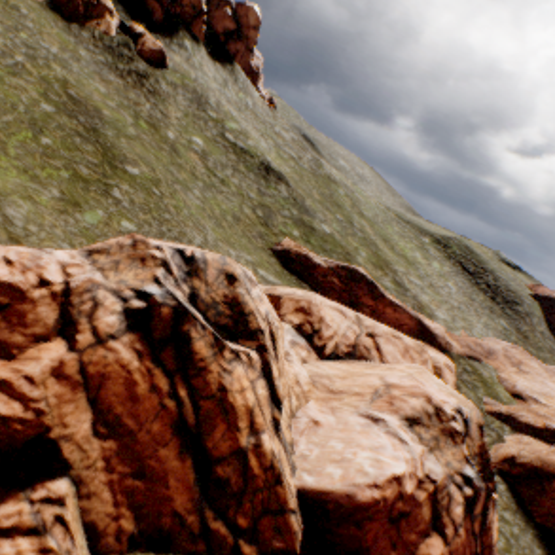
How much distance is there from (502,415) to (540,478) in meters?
7.63

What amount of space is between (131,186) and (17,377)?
23759 mm

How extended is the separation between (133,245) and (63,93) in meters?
25.2

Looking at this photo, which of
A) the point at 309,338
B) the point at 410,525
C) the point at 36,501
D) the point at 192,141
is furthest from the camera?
the point at 192,141

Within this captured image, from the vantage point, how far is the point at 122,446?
1905 cm

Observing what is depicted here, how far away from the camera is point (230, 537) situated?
21013 mm

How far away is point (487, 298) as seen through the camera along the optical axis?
76212 mm

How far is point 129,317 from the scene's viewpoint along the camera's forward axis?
2050 centimetres

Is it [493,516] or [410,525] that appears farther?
[493,516]

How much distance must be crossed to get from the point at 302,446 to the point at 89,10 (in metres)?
48.2

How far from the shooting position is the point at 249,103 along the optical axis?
7329 centimetres

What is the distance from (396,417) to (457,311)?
39406 millimetres

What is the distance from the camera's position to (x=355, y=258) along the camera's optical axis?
58.5 meters

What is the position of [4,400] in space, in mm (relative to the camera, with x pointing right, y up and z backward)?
(-8127, -3678, -16841)

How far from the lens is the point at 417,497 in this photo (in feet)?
86.2

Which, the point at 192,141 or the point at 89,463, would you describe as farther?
the point at 192,141

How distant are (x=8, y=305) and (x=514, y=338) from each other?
6355 centimetres

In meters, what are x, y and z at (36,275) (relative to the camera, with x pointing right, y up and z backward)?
(-8.30, 0.03, -19.94)

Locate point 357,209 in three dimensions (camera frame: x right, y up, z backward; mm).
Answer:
(8621, 7480, -72523)

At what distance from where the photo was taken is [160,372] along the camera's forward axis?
2051 cm

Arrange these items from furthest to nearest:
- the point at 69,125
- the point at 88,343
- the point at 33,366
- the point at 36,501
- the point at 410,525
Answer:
the point at 69,125
the point at 410,525
the point at 88,343
the point at 33,366
the point at 36,501

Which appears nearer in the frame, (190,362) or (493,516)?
(190,362)

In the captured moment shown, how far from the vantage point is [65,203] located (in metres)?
33.0
